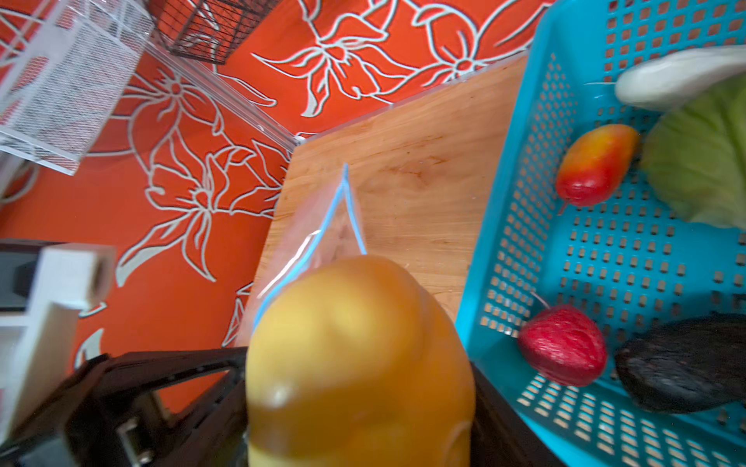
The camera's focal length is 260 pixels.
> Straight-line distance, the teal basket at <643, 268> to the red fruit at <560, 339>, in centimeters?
About 10.6 cm apart.
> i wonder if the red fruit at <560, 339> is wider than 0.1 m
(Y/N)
N
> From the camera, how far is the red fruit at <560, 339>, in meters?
About 0.201 m.
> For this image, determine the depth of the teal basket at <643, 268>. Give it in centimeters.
The depth is 22.6 cm.
